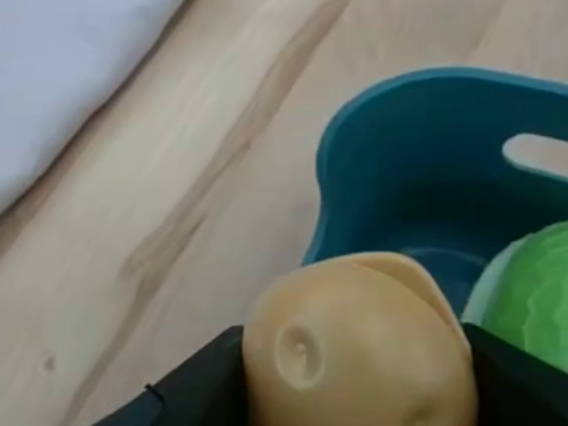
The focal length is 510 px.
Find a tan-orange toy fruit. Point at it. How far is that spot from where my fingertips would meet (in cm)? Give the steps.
Where the fingertips would meet: at (352, 346), depth ≈ 10.9 cm
Tan-orange toy fruit: at (354, 348), depth ≈ 7.7 cm
Forward = object depth - fingertip depth = 7.7 - 10.9 = -3.2 cm
Right of the fingertips ≈ -0.3 cm
Down from the fingertips ≈ -0.5 cm
Straight-line distance = √(forward² + right² + down²) = √((-3.2)² + (-0.3)² + (-0.5)²) = 3.3 cm
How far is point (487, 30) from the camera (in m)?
0.170
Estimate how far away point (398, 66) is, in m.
0.167
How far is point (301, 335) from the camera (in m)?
0.080
